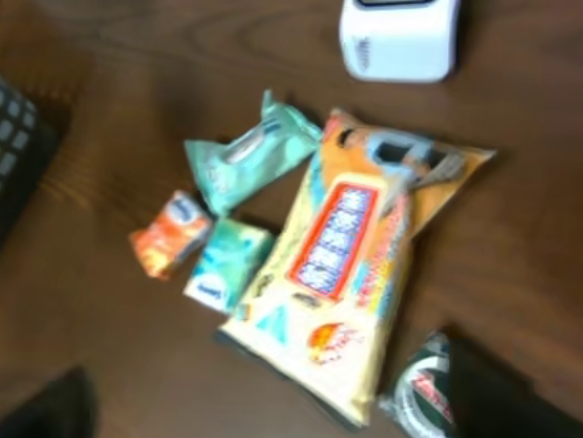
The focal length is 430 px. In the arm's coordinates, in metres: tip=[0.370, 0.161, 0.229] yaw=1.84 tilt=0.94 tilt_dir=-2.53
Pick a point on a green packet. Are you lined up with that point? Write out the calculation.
Green packet: at (427, 396)
Going straight down, the gripper lands at: (396, 421)
Offset right in the picture ≈ 0.021 m
Offset up in the picture ≈ 0.014 m
Picture right, in the arm's axes = (cos(yaw), sin(yaw)) = (cos(1.84), sin(1.84)) = (-0.266, 0.964)
Picture up, in the arm's axes = (-sin(yaw), cos(yaw)) = (-0.964, -0.266)
Move = offset right · picture right + offset up · picture up = 0.021 · (-0.266, 0.964) + 0.014 · (-0.964, -0.266) = (-0.019, 0.017) m
New position = tip + move = (0.370, 0.161) + (-0.019, 0.017) = (0.351, 0.178) m
Distance to move = √((-0.019)² + 0.017²) = 0.025 m
Lined up (within 0.02 m)? 0.025 ≥ 0.02, so no
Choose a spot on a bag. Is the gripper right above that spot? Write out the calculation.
Bag: at (350, 265)
Going straight down, the gripper lands at: (396, 421)
Offset right in the picture ≈ -0.013 m
Offset up in the picture ≈ 0.097 m
Picture right, in the arm's axes = (cos(yaw), sin(yaw)) = (cos(1.84), sin(1.84)) = (-0.266, 0.964)
Picture up, in the arm's axes = (-sin(yaw), cos(yaw)) = (-0.964, -0.266)
Move = offset right · picture right + offset up · picture up = -0.013 · (-0.266, 0.964) + 0.097 · (-0.964, -0.266) = (-0.090, -0.038) m
New position = tip + move = (0.370, 0.161) + (-0.090, -0.038) = (0.280, 0.123) m
Distance to move = √((-0.090)² + (-0.038)²) = 0.098 m
Lined up (within 0.02 m)? 0.098 ≥ 0.02, so no
